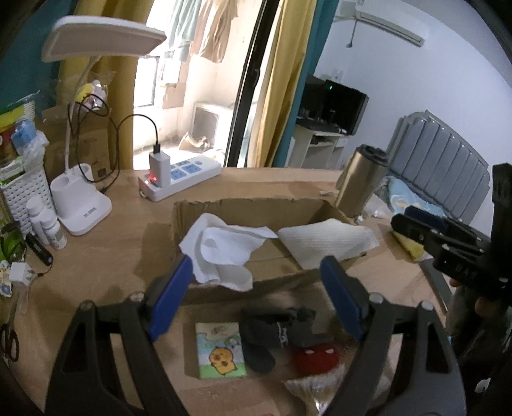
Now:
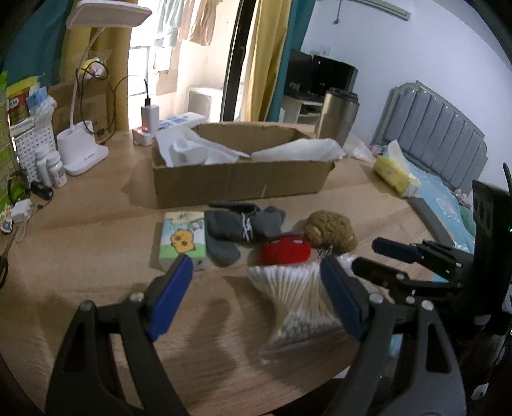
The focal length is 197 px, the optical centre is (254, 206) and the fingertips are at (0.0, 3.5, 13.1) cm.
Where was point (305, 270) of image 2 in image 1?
[334, 376]
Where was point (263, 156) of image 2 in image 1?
[293, 239]
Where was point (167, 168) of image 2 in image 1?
[199, 288]
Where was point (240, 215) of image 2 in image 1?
[276, 328]
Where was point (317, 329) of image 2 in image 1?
out of view
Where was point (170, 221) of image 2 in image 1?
[204, 336]
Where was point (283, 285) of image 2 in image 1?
[315, 394]
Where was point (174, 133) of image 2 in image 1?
[200, 225]
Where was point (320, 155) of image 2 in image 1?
[353, 245]
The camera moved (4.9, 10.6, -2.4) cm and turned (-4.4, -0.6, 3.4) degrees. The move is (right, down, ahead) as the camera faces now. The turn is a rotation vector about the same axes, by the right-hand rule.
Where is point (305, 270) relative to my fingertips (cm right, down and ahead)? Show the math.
In image 1: (334, 376)
Lens distortion: too large to triangulate
Estimated depth: about 17.3 cm
Right of the camera: about 4.8 cm
Down from the camera: about 6.0 cm
From the fingertips = (right, down, depth) - fingertips = (4.8, 6.0, 17.3) - (0.0, 3.5, 13.1) = (4.8, 2.5, 4.2) cm
Would closing now pinch that exact spot? no
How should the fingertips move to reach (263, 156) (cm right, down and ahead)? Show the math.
In image 1: (293, 239)
Lens distortion: small
Without the rotation = (293, 239) rotated by (4.4, 0.6, -3.4) degrees = (296, 221)
Disparity in y = 221 - 156 = 65 px
Pixels from centre = 221 - 206 = 15 px
Depth = (focal length * move down - pixels from centre * move ahead) / disparity = (197 * 10.6 - 15 * (-2.4)) / 65 = (2088.2 - (-36)) / 65 = 2124.2 / 65 = 32.7 cm
Right of the camera: about 1.6 cm
Down from the camera: about -8.5 cm
From the fingertips = (right, down, depth) - fingertips = (1.6, -8.5, 32.7) - (0.0, 3.5, 13.1) = (1.6, -12.0, 19.6) cm
Would closing now pinch that exact spot? no
